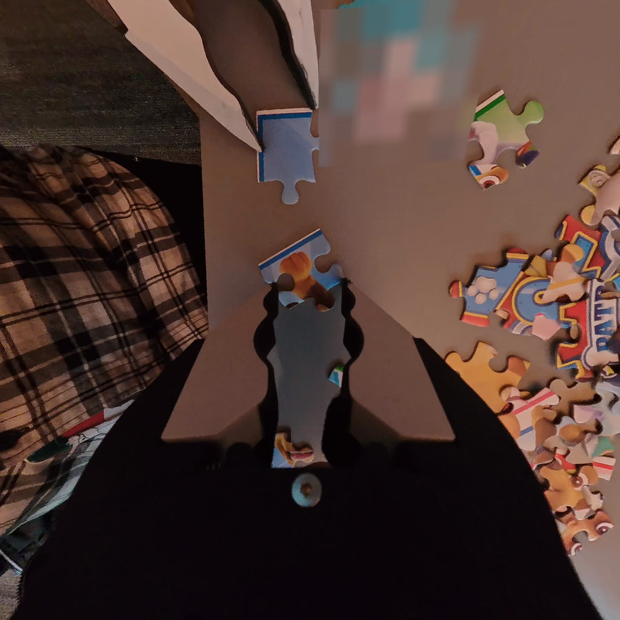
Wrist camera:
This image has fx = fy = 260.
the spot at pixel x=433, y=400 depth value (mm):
72
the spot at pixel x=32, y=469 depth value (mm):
181
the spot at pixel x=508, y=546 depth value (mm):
43
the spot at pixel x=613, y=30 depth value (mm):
129
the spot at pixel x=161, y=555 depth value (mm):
41
